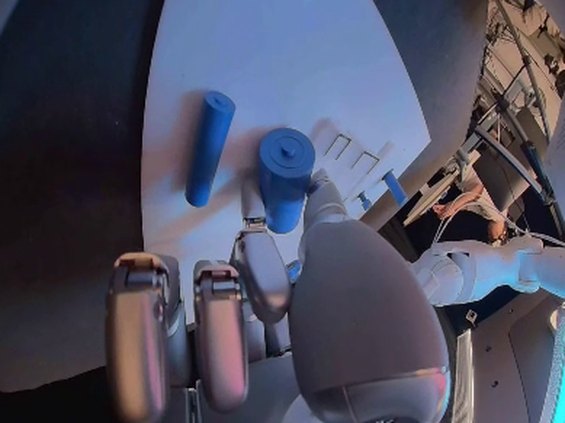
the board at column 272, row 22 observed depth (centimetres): 6.4
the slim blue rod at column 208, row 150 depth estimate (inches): 3.1
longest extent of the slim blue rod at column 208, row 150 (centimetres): 5.0
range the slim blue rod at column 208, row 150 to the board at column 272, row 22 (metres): 0.054
